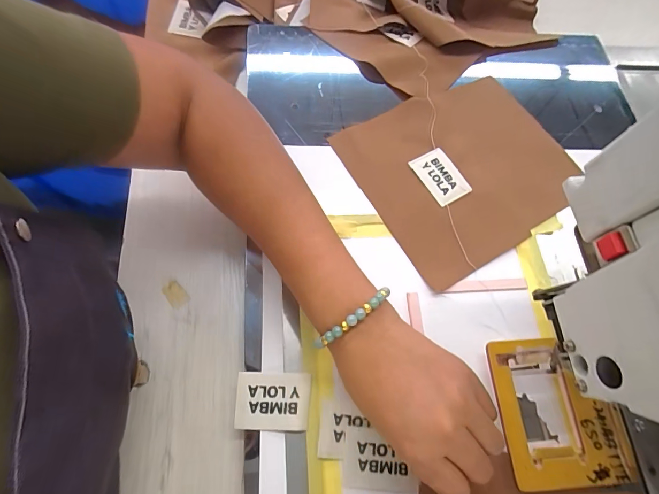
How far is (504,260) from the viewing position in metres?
0.349

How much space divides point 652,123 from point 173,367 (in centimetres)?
35.7

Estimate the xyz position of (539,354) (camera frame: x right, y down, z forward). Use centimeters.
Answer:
(17.2, 8.8, 29.9)

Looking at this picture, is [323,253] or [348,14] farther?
[348,14]

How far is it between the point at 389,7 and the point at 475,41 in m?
0.121

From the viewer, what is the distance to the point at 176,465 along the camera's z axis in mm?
281

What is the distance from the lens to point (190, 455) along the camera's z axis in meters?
0.284

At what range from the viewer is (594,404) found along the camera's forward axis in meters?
0.285

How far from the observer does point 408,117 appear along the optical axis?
1.299ft

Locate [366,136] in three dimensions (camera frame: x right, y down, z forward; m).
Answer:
(0.040, -0.119, 0.393)

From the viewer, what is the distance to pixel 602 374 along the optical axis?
8.40 inches

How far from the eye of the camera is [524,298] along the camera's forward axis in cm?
33.6

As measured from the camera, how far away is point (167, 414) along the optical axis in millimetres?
293

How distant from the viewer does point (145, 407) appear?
0.962 ft

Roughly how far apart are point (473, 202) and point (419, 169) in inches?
2.48

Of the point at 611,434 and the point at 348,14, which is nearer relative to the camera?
the point at 611,434

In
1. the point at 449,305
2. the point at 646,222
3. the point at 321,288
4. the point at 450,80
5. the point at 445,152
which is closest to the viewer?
the point at 646,222

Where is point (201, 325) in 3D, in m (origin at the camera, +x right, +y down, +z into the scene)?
(-0.113, 0.070, 0.325)

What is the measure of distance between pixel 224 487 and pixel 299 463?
2.45 inches

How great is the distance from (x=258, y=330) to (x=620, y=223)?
0.850 feet

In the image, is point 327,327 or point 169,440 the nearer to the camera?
point 327,327

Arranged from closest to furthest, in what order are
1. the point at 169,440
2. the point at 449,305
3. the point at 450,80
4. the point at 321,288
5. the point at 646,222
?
the point at 646,222 → the point at 321,288 → the point at 169,440 → the point at 449,305 → the point at 450,80
